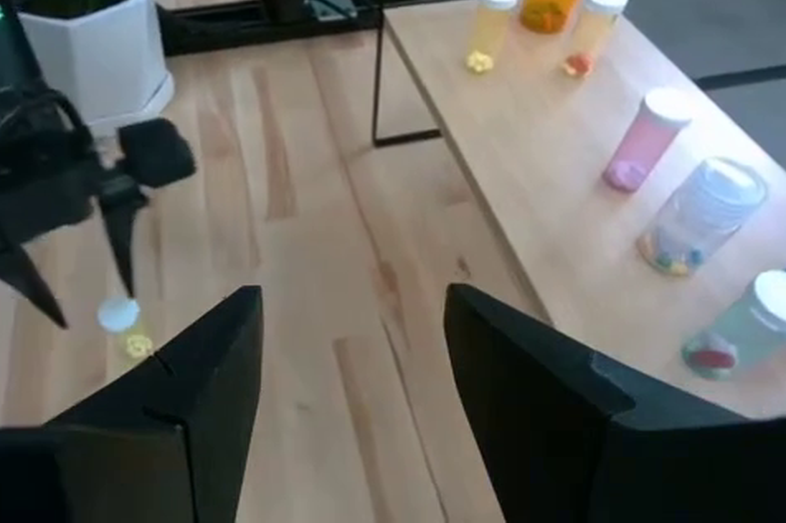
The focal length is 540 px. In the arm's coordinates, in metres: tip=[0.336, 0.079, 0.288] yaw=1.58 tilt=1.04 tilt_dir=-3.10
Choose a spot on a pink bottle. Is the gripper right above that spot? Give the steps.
Pink bottle: at (661, 119)
Where the gripper would land: below the picture
Error right in the picture ≈ 0.168 m
Error up in the picture ≈ 0.169 m
Picture right, in the arm's axes = (cos(yaw), sin(yaw)) = (cos(1.58), sin(1.58)) = (-0.009, 1.000)
Picture up, in the arm's axes = (-sin(yaw), cos(yaw)) = (-1.000, -0.009)
Move = error right * picture right + error up * picture up = 0.168 * (-0.009, 1.000) + 0.169 * (-1.000, -0.009) = (-0.171, 0.166) m
Goal = tip + move = (0.336, 0.079) + (-0.171, 0.166) = (0.165, 0.245) m
Distance to move = sqrt((-0.171)^2 + 0.166^2) = 0.238 m
Lined up (within 0.02 m)? 0.238 >= 0.02, so no
